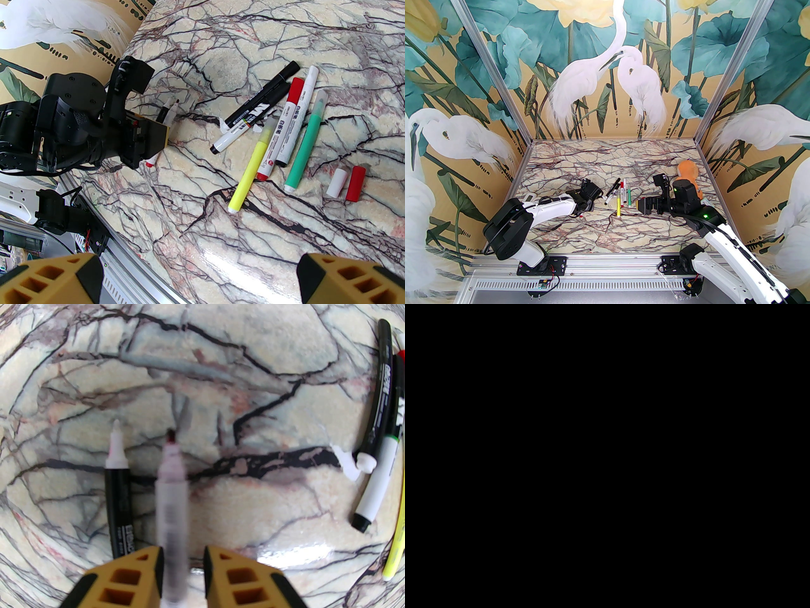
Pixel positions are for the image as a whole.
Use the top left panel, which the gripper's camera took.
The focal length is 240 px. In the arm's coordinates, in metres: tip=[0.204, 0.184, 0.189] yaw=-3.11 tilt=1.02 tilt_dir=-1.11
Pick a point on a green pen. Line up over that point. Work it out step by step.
Green pen: at (309, 144)
Where the gripper would land: (299, 234)
Error right in the image ≈ 0.024 m
Error up in the image ≈ 0.104 m
Image right, in the arm's axes = (cos(yaw), sin(yaw)) = (cos(-3.11), sin(-3.11)) = (-1.000, -0.032)
Image up, in the arm's axes = (-sin(yaw), cos(yaw)) = (0.032, -1.000)
Move = error right × image right + error up × image up = 0.024 × (-1.000, -0.032) + 0.104 × (0.032, -1.000) = (-0.021, -0.105) m
New position = tip + move = (0.204, 0.184) + (-0.021, -0.105) = (0.183, 0.079) m
Distance to move = √((-0.021)² + (-0.105)²) = 0.107 m
Already lined up (within 0.02 m)? 0.107 ≥ 0.02, so no
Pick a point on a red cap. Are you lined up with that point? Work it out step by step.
Red cap: at (296, 88)
Where the gripper would land: (299, 234)
Error right in the image ≈ 0.024 m
Error up in the image ≈ 0.182 m
Image right, in the arm's axes = (cos(yaw), sin(yaw)) = (cos(-3.11), sin(-3.11)) = (-1.000, -0.032)
Image up, in the arm's axes = (-sin(yaw), cos(yaw)) = (0.032, -1.000)
Move = error right × image right + error up × image up = 0.024 × (-1.000, -0.032) + 0.182 × (0.032, -1.000) = (-0.018, -0.183) m
New position = tip + move = (0.204, 0.184) + (-0.018, -0.183) = (0.186, 0.001) m
Distance to move = √((-0.018)² + (-0.183)²) = 0.184 m
Lined up (within 0.02 m)? 0.184 ≥ 0.02, so no
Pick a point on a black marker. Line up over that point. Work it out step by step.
Black marker: at (260, 96)
Where the gripper would land: (299, 234)
Error right in the image ≈ -0.028 m
Error up in the image ≈ 0.188 m
Image right, in the arm's axes = (cos(yaw), sin(yaw)) = (cos(-3.11), sin(-3.11)) = (-1.000, -0.032)
Image up, in the arm's axes = (-sin(yaw), cos(yaw)) = (0.032, -1.000)
Move = error right × image right + error up × image up = -0.028 × (-1.000, -0.032) + 0.188 × (0.032, -1.000) = (0.034, -0.187) m
New position = tip + move = (0.204, 0.184) + (0.034, -0.187) = (0.238, -0.003) m
Distance to move = √(0.034² + (-0.187)²) = 0.190 m
Already lined up (within 0.02 m)? 0.190 ≥ 0.02, so no
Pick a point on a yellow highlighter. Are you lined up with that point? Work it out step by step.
Yellow highlighter: at (250, 169)
Where the gripper would land: (299, 234)
Error right in the image ≈ -0.054 m
Error up in the image ≈ 0.089 m
Image right, in the arm's axes = (cos(yaw), sin(yaw)) = (cos(-3.11), sin(-3.11)) = (-1.000, -0.032)
Image up, in the arm's axes = (-sin(yaw), cos(yaw)) = (0.032, -1.000)
Move = error right × image right + error up × image up = -0.054 × (-1.000, -0.032) + 0.089 × (0.032, -1.000) = (0.057, -0.087) m
New position = tip + move = (0.204, 0.184) + (0.057, -0.087) = (0.261, 0.097) m
Distance to move = √(0.057² + (-0.087)²) = 0.104 m
Lined up (within 0.02 m)? 0.104 ≥ 0.02, so no
